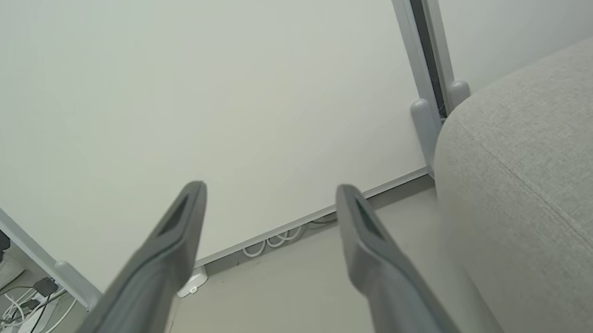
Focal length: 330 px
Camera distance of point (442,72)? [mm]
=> Around 669 mm.
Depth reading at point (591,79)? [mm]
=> About 319 mm.
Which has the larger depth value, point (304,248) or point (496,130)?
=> Farther: point (304,248)
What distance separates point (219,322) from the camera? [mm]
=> 735 mm.
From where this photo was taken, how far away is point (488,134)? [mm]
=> 354 mm from the camera.
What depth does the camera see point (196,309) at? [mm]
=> Its depth is about 799 mm.
